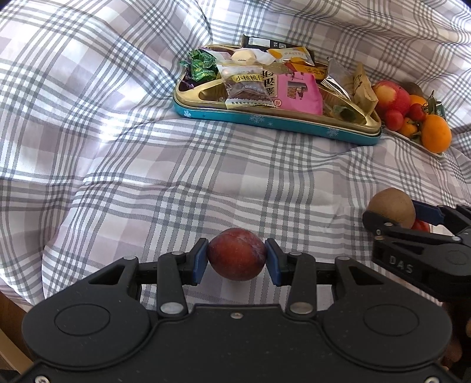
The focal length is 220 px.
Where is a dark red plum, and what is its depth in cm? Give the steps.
Pixel: (236, 253)
Edge pixels: (218, 273), (256, 235)
Size in the image = sqrt((256 - 218)^2 + (273 - 235)^2) = 54 px
Actual size ≈ 3.4 cm
Distance = focal length * actual size / size in the image = 220 * 3.4 / 54 = 13.9 cm
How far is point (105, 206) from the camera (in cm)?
19.2
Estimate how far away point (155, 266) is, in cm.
9.5
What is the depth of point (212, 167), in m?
0.228
